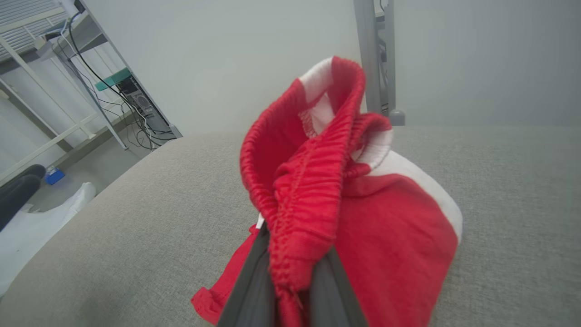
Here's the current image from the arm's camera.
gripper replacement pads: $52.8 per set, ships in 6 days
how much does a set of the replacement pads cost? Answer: $52.8 per set
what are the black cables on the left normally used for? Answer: they're normally used to carry power or data between devices.
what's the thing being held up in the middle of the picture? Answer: it's a piece of red and white fabric, maybe a garment.
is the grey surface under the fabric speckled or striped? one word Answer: speckled
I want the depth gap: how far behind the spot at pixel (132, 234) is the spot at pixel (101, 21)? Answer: By about 19.5 inches.
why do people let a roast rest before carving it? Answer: resting helps the meat hold on to its juices when it's cut.
